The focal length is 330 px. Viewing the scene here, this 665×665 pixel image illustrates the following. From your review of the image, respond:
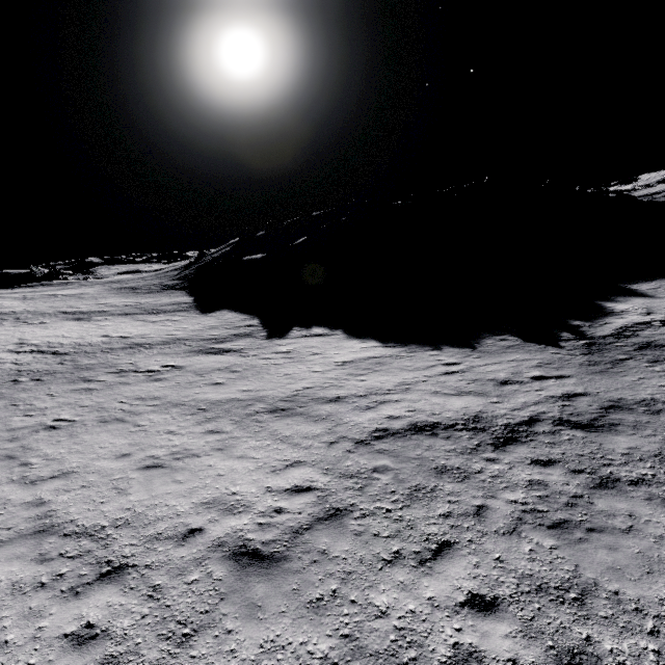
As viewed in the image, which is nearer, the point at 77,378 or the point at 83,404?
the point at 83,404

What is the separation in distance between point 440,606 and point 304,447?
5.15 m

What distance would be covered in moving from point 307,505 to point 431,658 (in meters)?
3.45

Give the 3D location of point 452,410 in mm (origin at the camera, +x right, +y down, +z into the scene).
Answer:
(3889, 2542, 10773)

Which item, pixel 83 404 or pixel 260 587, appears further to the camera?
pixel 83 404

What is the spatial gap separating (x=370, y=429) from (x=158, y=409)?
7.81m

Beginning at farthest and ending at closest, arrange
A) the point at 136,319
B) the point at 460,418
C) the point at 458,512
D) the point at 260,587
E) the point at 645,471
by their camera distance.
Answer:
the point at 136,319, the point at 460,418, the point at 645,471, the point at 458,512, the point at 260,587

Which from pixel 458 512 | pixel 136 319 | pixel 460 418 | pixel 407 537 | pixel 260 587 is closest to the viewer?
pixel 260 587

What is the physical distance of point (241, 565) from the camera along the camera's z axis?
231 inches

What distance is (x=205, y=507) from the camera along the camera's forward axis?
287 inches

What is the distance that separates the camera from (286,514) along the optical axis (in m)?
7.02

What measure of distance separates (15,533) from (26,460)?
10.6ft

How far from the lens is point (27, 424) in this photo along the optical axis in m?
11.2

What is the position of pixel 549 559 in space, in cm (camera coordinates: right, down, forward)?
(371, 389, 570)

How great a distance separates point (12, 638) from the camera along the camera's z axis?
479 centimetres

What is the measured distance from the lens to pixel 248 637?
4.77 m

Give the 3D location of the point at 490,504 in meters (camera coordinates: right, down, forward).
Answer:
(3.31, 3.60, 6.95)

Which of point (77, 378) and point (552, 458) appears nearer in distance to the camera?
point (552, 458)

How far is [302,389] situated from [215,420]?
352 cm

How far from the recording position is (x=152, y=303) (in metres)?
40.0

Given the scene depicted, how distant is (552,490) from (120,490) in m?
9.77

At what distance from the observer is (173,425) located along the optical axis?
36.1 ft

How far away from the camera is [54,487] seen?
800 cm
